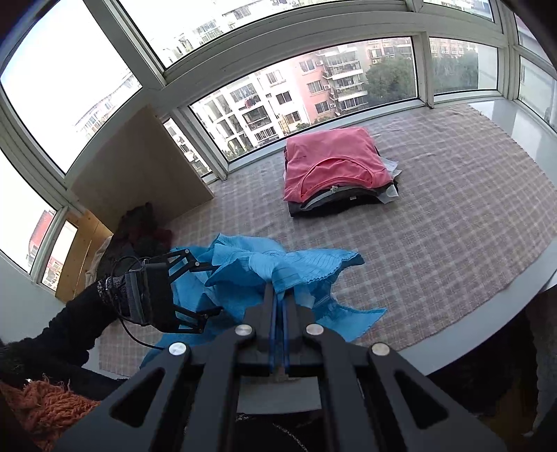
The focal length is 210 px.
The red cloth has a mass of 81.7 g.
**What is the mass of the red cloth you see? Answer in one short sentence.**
The red cloth has a mass of 81.7 g.

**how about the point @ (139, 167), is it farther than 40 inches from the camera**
no

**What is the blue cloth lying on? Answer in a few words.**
On the checked surface.

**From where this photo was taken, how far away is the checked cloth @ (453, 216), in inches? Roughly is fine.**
14 inches

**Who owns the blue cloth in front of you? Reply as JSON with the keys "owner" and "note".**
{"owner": null, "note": "I can't tell who owns the blue cloth from the photo."}

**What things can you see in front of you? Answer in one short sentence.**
I can see a blue cloth, a red cloth on something dark, a checked surface, black grippers, and windows with buildings outside.

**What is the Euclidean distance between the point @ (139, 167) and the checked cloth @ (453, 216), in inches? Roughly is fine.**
34 inches

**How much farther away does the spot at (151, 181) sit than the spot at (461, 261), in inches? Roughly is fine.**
12 inches

